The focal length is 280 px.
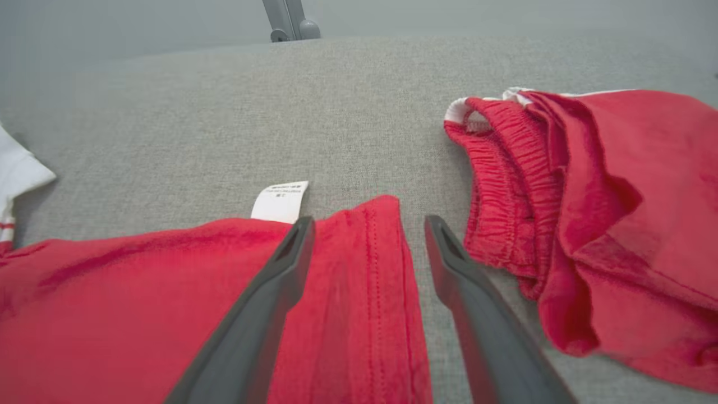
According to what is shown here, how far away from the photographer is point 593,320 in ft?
0.320

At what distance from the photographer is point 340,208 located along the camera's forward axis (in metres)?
0.168

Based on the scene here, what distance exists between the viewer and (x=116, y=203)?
7.16 inches

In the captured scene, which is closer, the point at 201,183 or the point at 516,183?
the point at 516,183

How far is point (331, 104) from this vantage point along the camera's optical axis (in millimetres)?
218

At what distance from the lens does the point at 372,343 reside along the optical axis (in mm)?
125

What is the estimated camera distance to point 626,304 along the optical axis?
0.344 feet

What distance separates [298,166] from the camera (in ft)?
0.610

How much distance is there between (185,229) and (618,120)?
0.788ft

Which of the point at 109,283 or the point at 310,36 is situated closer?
the point at 109,283

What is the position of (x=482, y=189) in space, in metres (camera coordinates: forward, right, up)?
(0.132, 0.060, 0.004)

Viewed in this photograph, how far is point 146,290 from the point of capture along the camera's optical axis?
0.139 m

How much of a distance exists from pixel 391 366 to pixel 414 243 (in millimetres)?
61

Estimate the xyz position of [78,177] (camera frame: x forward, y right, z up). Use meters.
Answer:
(0.197, -0.205, 0.016)

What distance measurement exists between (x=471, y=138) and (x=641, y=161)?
0.074 meters

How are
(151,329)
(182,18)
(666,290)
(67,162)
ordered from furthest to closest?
(182,18)
(67,162)
(151,329)
(666,290)

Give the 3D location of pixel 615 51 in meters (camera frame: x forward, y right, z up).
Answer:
(0.250, 0.245, 0.139)

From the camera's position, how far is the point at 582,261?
0.101m

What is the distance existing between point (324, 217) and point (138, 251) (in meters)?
0.103

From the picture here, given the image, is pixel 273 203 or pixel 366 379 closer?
pixel 366 379

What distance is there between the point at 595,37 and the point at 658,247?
283mm

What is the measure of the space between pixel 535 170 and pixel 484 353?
0.101 meters

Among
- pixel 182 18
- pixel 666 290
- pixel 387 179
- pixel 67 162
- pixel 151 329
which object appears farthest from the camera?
pixel 182 18
